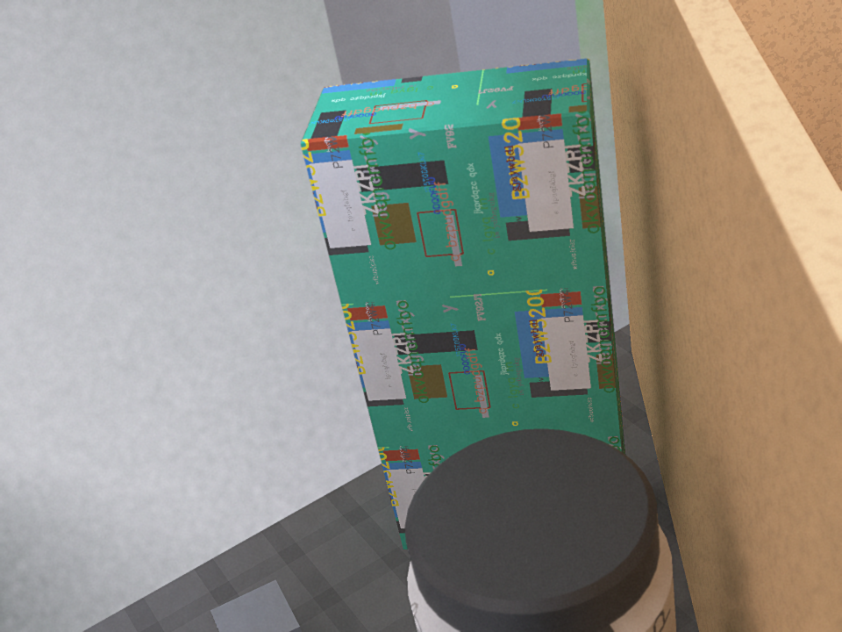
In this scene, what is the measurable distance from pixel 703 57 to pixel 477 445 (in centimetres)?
11.2

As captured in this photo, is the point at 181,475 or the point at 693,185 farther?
the point at 181,475

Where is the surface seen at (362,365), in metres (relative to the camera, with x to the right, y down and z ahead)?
(-0.019, 0.016, 0.386)

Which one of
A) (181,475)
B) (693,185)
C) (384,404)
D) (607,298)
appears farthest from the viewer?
(181,475)

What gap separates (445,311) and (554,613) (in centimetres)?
13.8

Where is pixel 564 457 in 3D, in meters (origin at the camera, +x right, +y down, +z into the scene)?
(0.035, 0.034, 0.282)

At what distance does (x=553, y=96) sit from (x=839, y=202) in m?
0.164

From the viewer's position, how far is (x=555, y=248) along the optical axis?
13.81 inches

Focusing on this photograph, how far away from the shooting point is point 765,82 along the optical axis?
21.6 cm

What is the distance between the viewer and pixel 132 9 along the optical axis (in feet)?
11.736

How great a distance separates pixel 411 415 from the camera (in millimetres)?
397

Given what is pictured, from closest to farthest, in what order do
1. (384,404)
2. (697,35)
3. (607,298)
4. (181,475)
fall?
1. (697,35)
2. (607,298)
3. (384,404)
4. (181,475)

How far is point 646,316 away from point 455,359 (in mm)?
80

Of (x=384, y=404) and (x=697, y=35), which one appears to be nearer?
(x=697, y=35)

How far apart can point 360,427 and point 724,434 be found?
5.059 ft

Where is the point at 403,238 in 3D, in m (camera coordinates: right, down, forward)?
(-0.005, -0.023, 0.355)

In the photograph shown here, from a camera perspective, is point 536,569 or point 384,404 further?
point 384,404

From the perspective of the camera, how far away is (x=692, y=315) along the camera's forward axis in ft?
0.969

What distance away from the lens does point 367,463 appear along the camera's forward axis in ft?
5.655

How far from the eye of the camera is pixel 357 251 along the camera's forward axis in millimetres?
359

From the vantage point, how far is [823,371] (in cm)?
16.5

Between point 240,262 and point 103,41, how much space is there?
1444mm

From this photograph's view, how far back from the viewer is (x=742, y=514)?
0.258 m
